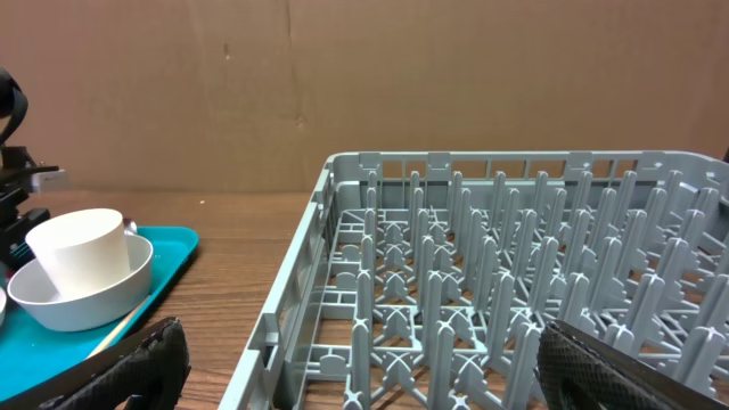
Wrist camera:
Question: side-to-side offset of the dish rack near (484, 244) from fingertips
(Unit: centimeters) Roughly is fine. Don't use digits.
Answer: right eleven centimetres

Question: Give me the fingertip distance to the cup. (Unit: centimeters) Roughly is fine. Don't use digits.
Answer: thirty-four centimetres

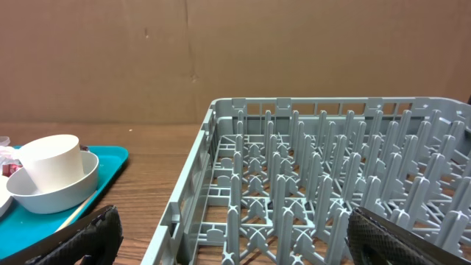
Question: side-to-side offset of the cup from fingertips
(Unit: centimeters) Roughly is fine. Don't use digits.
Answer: left twenty-six centimetres

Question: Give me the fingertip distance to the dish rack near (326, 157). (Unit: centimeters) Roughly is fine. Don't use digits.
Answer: thirty-eight centimetres

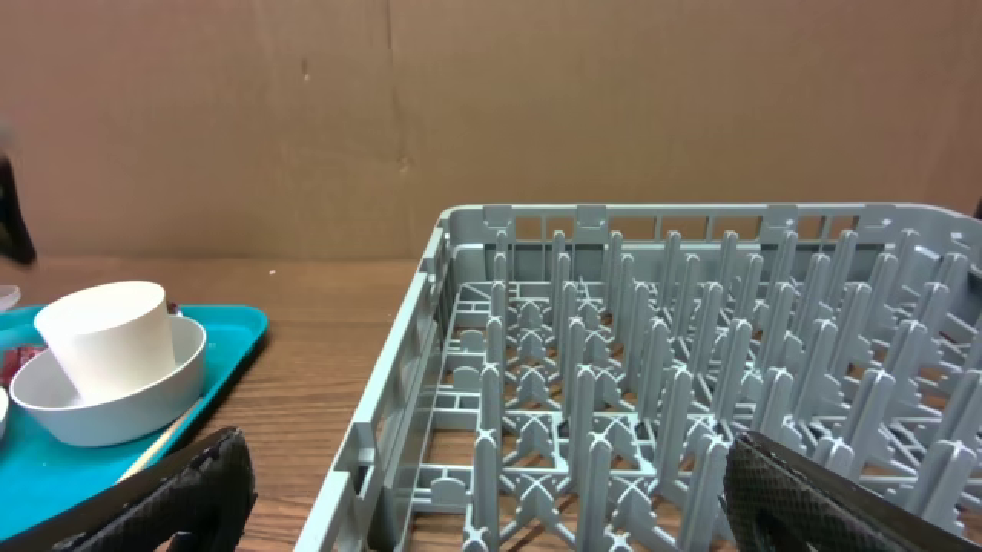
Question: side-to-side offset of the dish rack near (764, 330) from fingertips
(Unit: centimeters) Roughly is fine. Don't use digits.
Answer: right twenty-two centimetres

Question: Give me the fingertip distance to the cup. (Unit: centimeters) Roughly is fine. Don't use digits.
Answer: thirty-five centimetres

